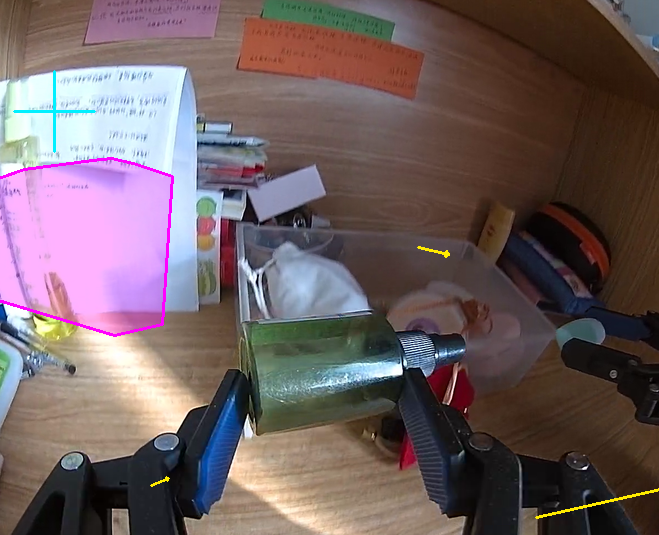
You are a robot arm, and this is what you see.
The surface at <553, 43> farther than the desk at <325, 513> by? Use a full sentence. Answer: Along the depth axis, the surface at <553, 43> lies beyond the desk at <325, 513> by 13 cm.
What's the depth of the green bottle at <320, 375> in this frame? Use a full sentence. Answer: Seen from the camera, the green bottle at <320, 375> lies at a depth of 10 cm.
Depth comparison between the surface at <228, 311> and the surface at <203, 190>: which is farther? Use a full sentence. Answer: Seen from the camera, of the surface at <228, 311> and the surface at <203, 190> the further one is the surface at <228, 311>.
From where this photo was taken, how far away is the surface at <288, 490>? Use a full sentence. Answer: The depth at the surface at <288, 490> is 17 cm.
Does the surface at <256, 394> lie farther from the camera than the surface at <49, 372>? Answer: no
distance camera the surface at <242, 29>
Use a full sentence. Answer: From the lens, the surface at <242, 29> is about 28 cm away.
